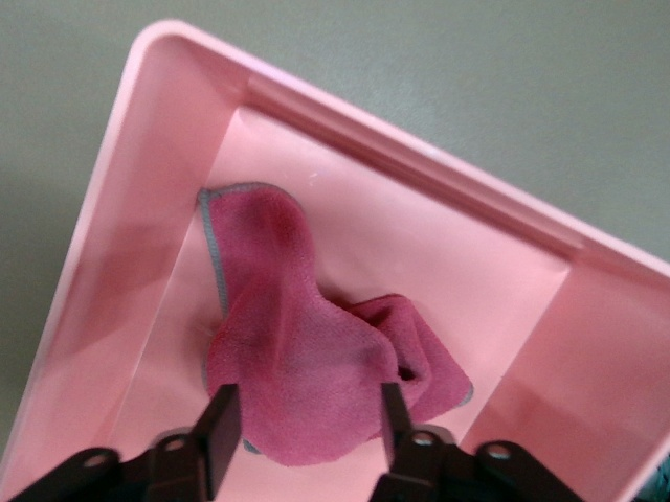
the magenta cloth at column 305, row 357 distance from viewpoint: 8 in
